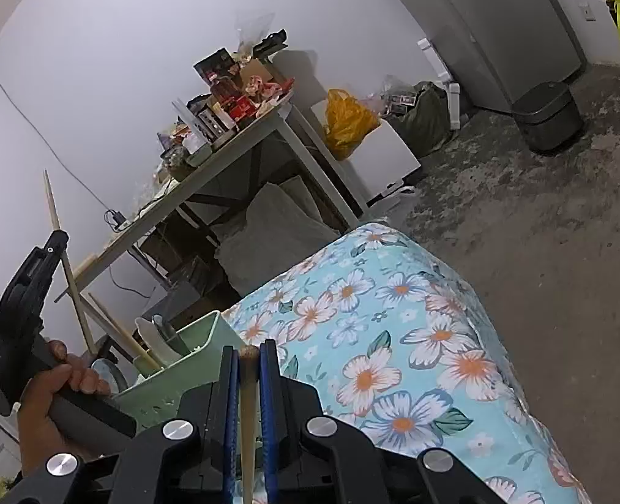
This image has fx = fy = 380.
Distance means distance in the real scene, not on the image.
### Please compute the straight-line distance between the spot at (48,327) and the spot at (371,1). Reply in plain English.
The real-world distance between the spot at (48,327) and the spot at (371,1) is approximately 2.67 meters.

### What is the Euclidean distance between the spot at (150,195) and the spot at (382,307)? Reply in plain English.
In the real scene, the spot at (150,195) and the spot at (382,307) are separated by 1.80 meters, point to point.

### Compute the depth of the spot at (382,307) in camera coordinates. Reply in plain English.
As far as I can tell, the spot at (382,307) is 0.40 meters from the camera.

### Compute the depth of the spot at (278,116) in camera coordinates. Reply in plain English.
The camera sees the spot at (278,116) at a depth of 1.03 meters.

### Which one is more distant from the lens: the spot at (48,327) or the spot at (371,1)? Reply in plain English.
Ranking the spot at (48,327) and the spot at (371,1) by depth, the farther comes out as the spot at (371,1).

### depth from camera for the spot at (551,148)
Reply in plain English.
The depth at the spot at (551,148) is 1.22 meters.

